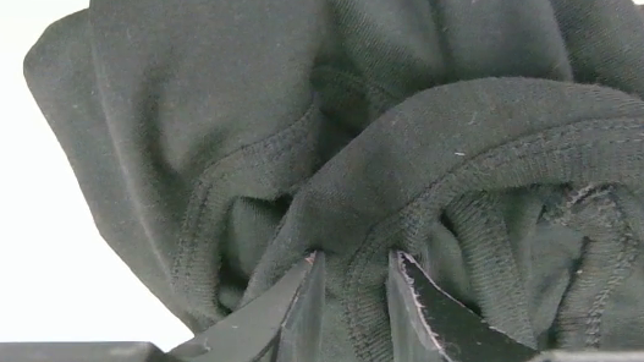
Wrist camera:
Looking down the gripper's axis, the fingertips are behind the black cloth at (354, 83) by 2.8 centimetres.
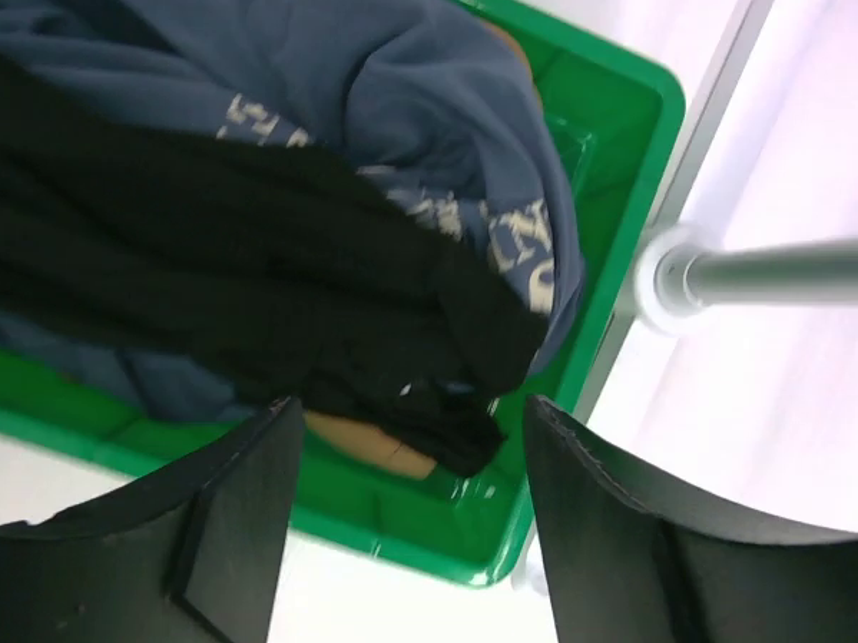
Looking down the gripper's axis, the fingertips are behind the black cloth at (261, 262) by 6.7 centimetres.
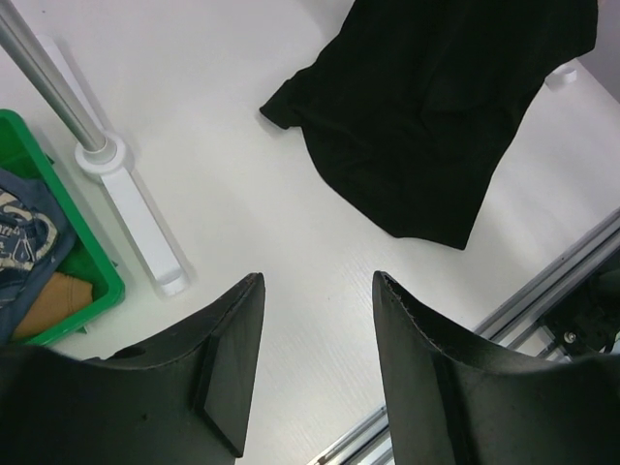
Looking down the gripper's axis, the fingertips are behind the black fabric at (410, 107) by 37.3 centimetres.
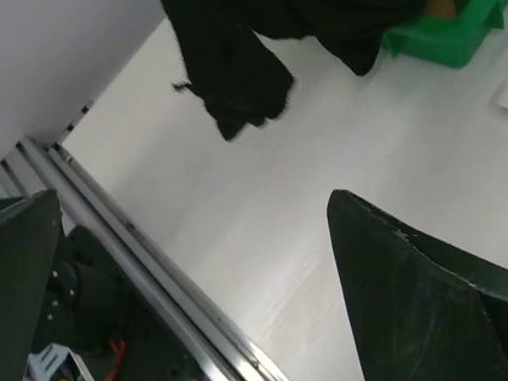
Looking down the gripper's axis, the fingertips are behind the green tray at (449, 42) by 16.3 centimetres.
